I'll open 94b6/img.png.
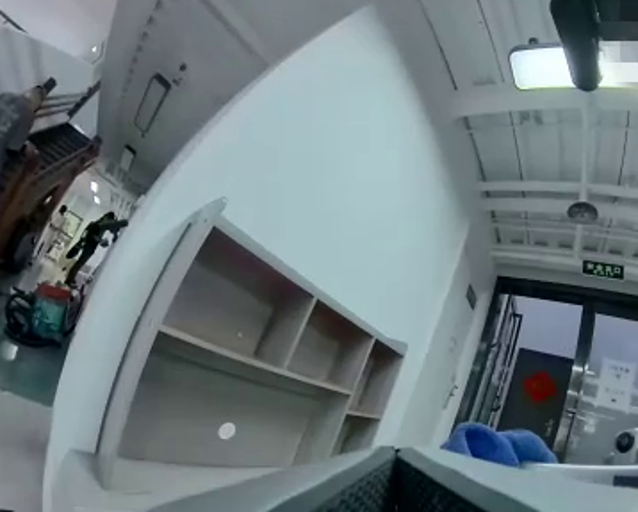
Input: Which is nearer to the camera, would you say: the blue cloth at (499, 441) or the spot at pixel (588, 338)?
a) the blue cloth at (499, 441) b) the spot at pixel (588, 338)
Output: a) the blue cloth at (499, 441)
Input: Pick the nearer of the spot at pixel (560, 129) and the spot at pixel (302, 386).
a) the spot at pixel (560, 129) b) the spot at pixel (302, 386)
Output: b) the spot at pixel (302, 386)
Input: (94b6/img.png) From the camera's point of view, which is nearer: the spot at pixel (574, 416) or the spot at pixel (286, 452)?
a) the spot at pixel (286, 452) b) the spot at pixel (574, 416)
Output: a) the spot at pixel (286, 452)
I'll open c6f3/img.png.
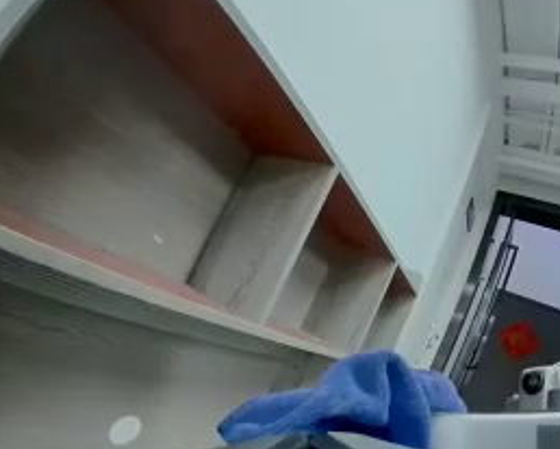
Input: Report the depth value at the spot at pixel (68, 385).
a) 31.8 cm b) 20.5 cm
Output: a) 31.8 cm
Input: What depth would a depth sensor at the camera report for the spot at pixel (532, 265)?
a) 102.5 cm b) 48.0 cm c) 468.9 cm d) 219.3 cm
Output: d) 219.3 cm
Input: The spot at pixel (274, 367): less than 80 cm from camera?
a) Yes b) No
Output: a) Yes
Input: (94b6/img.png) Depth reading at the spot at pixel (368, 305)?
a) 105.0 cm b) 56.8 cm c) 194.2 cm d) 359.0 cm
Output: a) 105.0 cm
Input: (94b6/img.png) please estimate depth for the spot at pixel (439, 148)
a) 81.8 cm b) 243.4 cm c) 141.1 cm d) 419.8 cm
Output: c) 141.1 cm
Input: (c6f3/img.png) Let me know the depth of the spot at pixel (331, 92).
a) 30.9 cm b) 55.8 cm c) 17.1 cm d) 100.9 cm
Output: b) 55.8 cm
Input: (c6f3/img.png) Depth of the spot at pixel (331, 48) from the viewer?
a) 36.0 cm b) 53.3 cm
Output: b) 53.3 cm
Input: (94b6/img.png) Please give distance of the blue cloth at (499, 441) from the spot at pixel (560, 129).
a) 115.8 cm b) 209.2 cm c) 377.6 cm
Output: b) 209.2 cm
